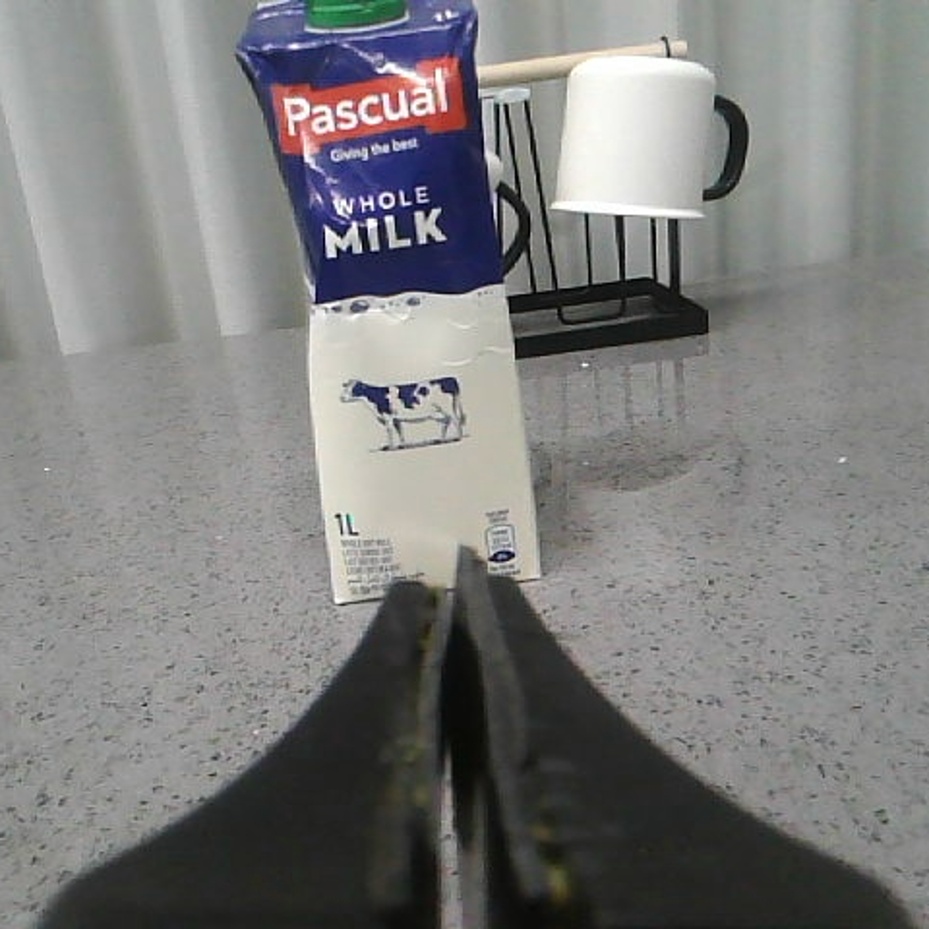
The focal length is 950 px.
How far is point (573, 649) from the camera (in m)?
0.297
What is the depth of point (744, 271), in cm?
79.3
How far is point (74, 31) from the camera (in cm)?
70.0
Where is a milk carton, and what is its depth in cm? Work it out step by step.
Position in the image: (403, 312)
Edge pixels: (312, 302), (505, 279)
Span in the image = √((505 - 312)² + (302 - 279)²) = 194 px
True span ≈ 6.0 cm
Depth = focal length × true span / span in the image = 950 × 6.0 / 194 = 29.4 cm
